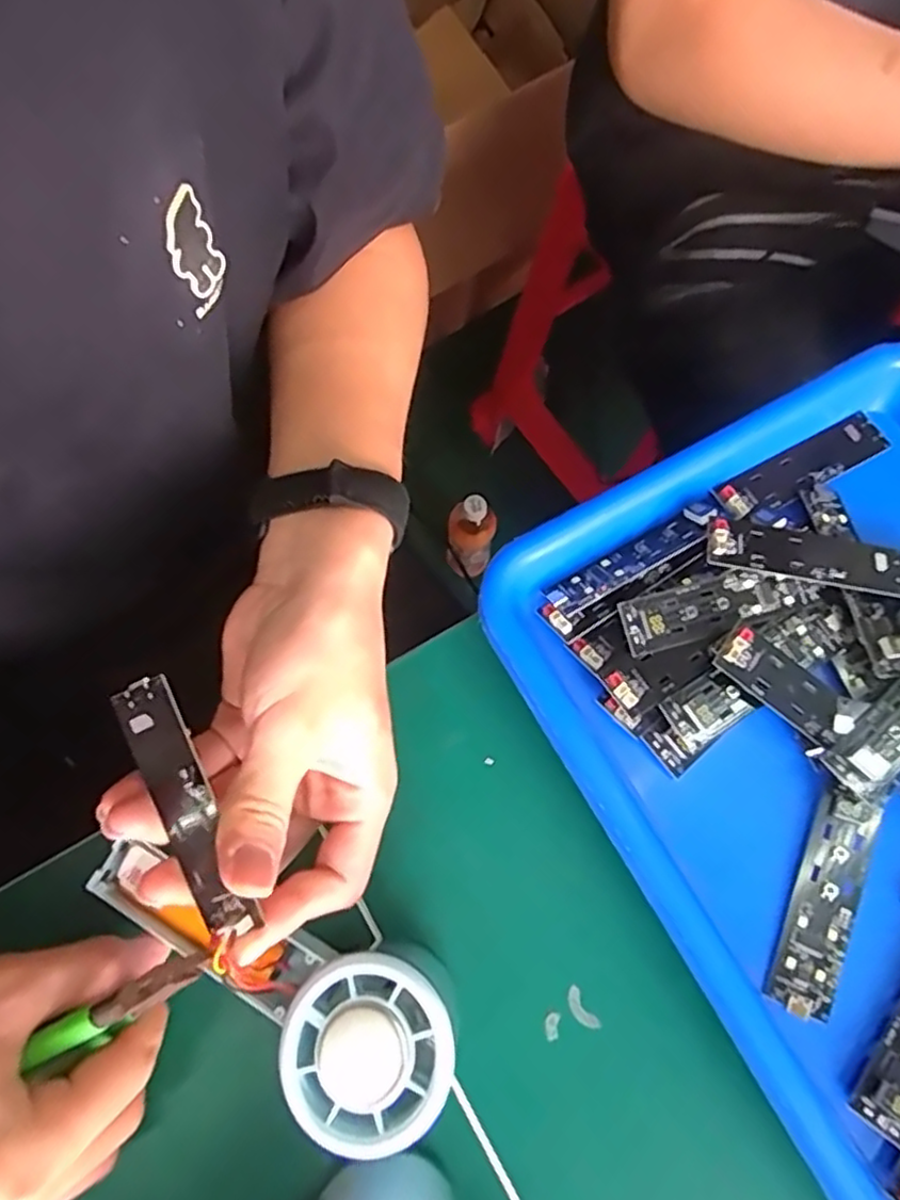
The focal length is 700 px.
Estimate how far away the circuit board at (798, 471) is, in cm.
33.5
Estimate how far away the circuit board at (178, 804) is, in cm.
23.9
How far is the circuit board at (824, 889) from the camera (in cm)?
28.0
